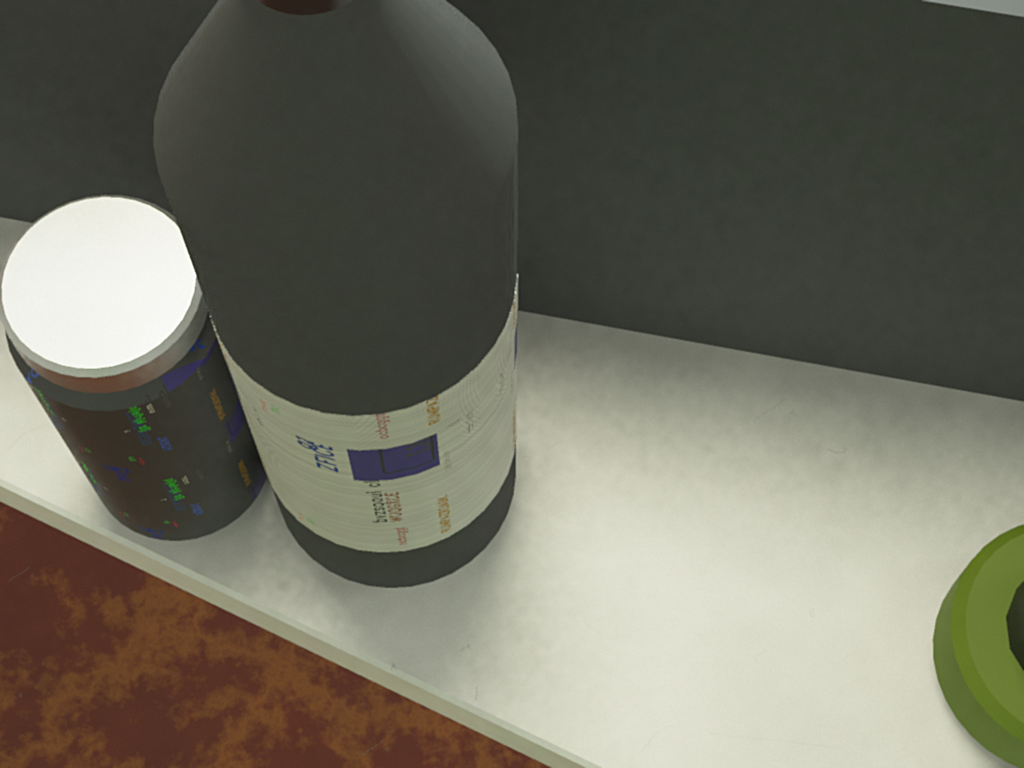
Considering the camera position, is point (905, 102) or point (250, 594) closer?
point (905, 102)

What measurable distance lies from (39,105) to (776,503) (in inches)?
11.60

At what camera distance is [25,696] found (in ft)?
4.484

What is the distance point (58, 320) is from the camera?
1.611ft

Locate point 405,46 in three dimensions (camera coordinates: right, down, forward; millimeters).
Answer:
(-23, -73, 370)

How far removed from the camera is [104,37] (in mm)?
537

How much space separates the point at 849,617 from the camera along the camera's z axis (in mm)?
602

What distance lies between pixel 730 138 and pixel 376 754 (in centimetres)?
92.4

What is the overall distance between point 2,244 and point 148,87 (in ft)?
0.454

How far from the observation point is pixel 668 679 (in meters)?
0.593

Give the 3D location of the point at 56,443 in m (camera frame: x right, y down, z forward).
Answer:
(-0.168, 0.022, 0.629)

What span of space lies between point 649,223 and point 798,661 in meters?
0.162

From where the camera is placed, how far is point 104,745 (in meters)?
1.351

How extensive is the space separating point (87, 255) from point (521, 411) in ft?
0.629

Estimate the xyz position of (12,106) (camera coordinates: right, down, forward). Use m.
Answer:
(-0.172, -0.096, 0.588)

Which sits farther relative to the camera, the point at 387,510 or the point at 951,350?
the point at 951,350

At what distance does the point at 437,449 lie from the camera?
0.501 metres

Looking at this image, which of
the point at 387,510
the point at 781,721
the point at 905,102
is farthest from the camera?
the point at 781,721

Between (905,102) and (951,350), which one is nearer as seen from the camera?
(905,102)

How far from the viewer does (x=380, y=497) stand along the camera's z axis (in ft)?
1.716

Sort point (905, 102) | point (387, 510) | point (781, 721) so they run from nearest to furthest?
point (905, 102) → point (387, 510) → point (781, 721)

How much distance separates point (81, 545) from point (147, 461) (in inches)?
36.21

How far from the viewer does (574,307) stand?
640mm
